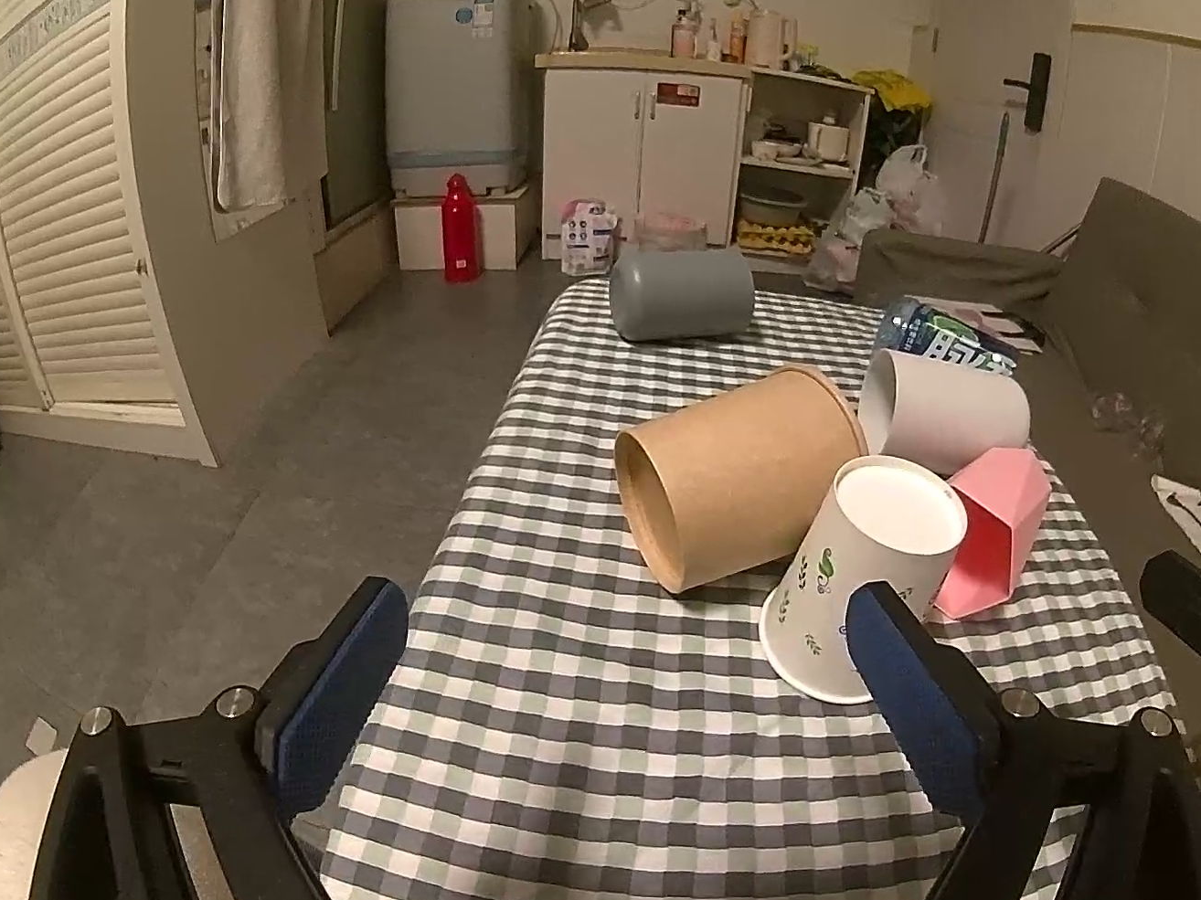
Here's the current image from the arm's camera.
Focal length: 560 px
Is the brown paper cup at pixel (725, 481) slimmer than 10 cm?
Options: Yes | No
Yes
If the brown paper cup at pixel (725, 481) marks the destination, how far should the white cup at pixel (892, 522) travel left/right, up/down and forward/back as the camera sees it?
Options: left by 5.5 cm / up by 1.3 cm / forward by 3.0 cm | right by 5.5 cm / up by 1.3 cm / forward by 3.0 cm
left by 5.5 cm / up by 1.3 cm / forward by 3.0 cm
